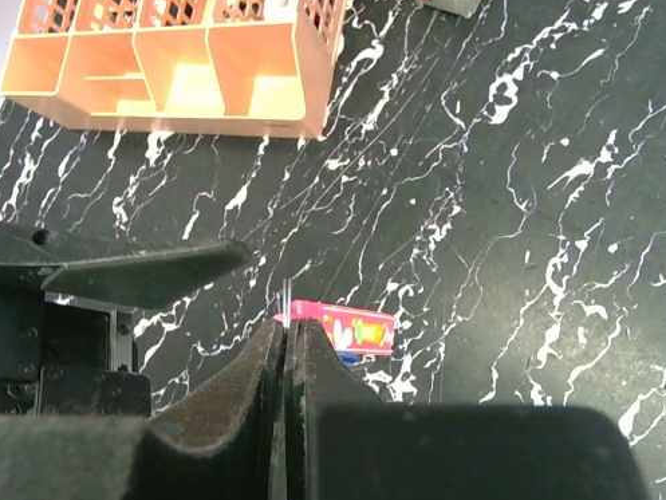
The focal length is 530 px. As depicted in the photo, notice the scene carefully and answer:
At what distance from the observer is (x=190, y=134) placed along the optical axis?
54.4 cm

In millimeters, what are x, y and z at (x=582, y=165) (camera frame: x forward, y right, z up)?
(411, 191, 65)

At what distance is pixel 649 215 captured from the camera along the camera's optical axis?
0.388 metres

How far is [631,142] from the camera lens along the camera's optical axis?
40.2 cm

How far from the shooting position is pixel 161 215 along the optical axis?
537 mm

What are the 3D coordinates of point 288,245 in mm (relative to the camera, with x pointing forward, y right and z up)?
(481, -41, 3)

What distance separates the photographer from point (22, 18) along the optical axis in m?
0.534

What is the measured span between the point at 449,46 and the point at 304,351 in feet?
1.385

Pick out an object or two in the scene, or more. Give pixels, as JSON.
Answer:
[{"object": "keyring", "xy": [350, 327]}]

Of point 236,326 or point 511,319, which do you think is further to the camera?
point 236,326

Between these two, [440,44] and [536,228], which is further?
[440,44]

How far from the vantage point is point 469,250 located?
1.398 ft

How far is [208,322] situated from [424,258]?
0.210 m

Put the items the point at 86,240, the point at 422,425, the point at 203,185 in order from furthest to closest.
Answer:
1. the point at 203,185
2. the point at 86,240
3. the point at 422,425

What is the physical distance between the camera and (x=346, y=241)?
463mm

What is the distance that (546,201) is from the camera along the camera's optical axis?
0.414 m

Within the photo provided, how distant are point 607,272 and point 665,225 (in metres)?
0.051

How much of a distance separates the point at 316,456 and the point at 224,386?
2.31 inches
